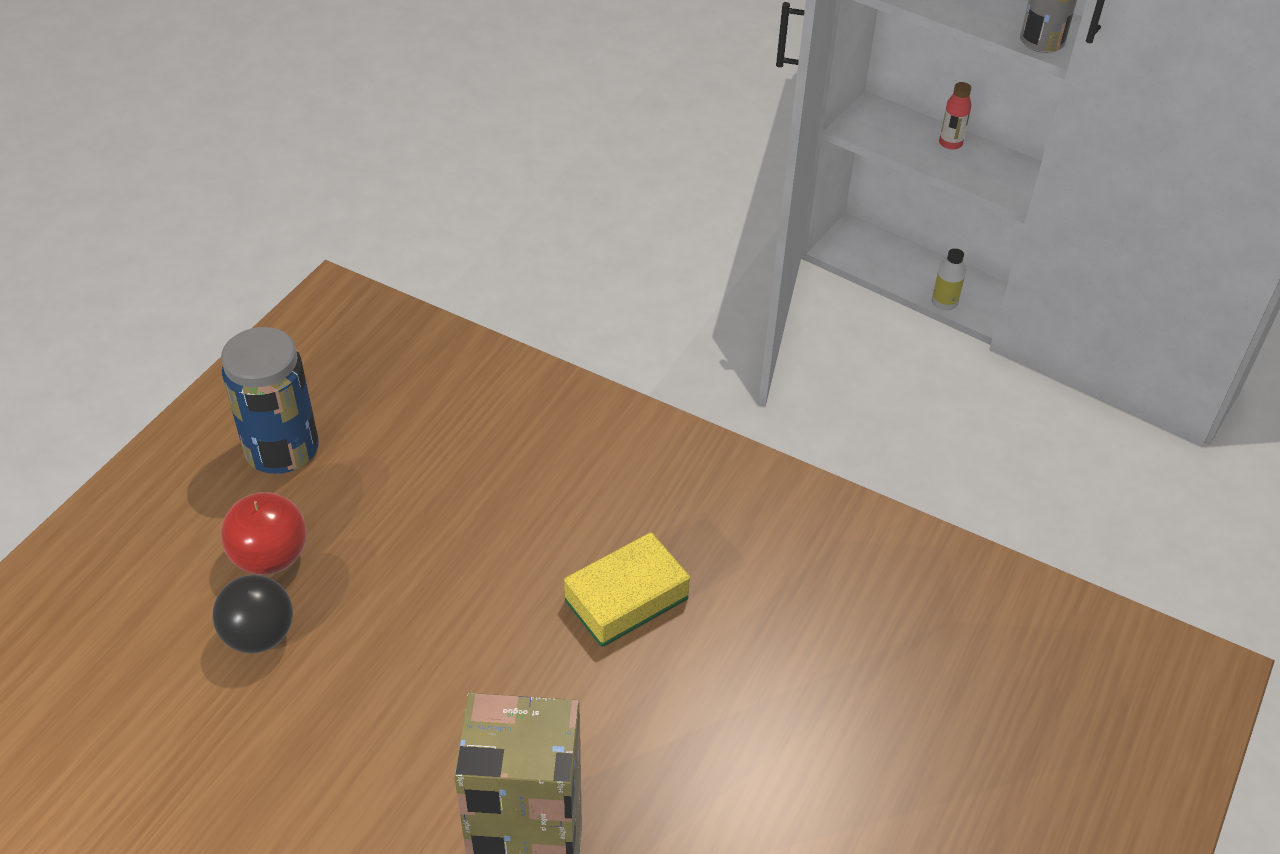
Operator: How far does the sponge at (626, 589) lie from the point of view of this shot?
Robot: Approx. 1.28 metres
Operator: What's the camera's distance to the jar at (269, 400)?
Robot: Approx. 1.32 metres
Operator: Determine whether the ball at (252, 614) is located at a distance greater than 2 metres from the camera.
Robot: No
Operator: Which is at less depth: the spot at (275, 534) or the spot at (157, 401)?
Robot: The spot at (275, 534)
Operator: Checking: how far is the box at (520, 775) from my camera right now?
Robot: Approx. 0.98 metres
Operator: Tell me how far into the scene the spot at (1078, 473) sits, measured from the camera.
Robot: Approx. 2.59 metres
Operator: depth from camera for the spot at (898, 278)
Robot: Approx. 2.89 metres
